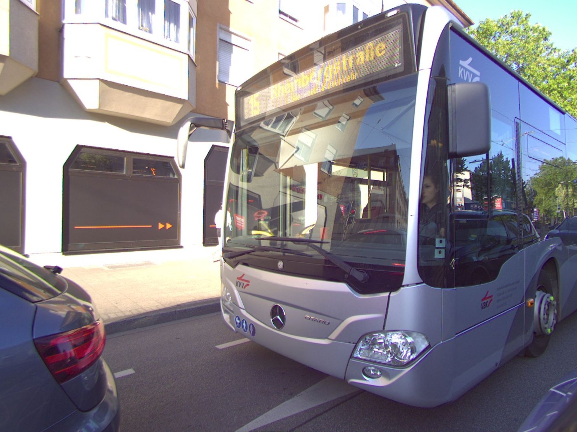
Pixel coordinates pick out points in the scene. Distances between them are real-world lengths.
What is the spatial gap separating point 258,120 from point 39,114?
648 cm

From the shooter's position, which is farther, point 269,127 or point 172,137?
point 172,137

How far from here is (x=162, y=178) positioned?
31.4ft

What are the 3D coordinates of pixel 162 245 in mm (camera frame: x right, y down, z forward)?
(-3409, 768, 9556)

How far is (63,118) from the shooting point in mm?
7836

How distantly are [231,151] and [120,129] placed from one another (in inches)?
237

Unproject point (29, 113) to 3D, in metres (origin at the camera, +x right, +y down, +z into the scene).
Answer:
(-5.51, -2.11, 7.38)

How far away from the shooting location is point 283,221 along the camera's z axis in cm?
472

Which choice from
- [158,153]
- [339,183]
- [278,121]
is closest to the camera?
[278,121]

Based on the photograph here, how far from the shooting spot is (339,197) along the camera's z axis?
12.3 feet

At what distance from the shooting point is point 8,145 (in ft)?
23.5

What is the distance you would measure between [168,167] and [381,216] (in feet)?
28.9

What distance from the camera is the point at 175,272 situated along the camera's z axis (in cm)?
778

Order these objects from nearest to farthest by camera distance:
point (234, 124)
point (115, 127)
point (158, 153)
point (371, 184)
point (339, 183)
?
point (339, 183) → point (234, 124) → point (371, 184) → point (115, 127) → point (158, 153)

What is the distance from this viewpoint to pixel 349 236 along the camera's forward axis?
9.54 feet

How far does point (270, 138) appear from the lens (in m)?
3.81

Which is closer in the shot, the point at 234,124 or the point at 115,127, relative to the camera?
the point at 234,124

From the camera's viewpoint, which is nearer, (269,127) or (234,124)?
(269,127)

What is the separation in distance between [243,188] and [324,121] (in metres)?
1.44

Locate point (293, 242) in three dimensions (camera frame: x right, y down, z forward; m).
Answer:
(0.04, 0.21, 3.00)

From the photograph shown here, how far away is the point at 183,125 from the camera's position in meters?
3.85

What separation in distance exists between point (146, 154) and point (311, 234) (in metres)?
7.26

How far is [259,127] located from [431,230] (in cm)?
196
